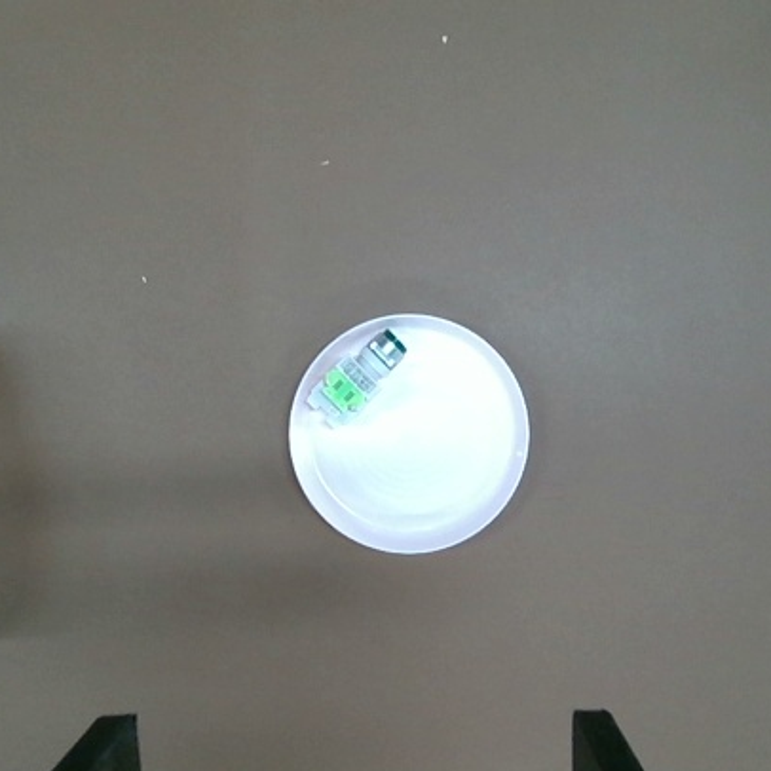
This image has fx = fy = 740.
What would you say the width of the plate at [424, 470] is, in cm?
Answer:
18.5 cm.
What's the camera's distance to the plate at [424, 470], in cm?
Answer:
58.2 cm.
